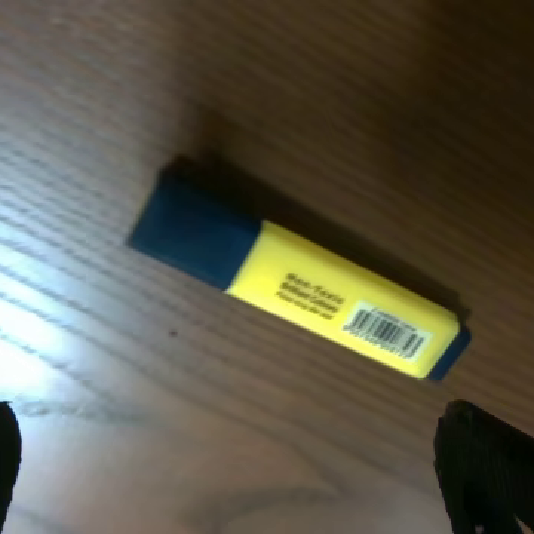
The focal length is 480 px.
From the wrist cam's viewpoint, getting the tool on the yellow highlighter near (223, 245) means going up.
The along-axis distance from the fingertips to the yellow highlighter near (223, 245) works out to 5.7 cm.
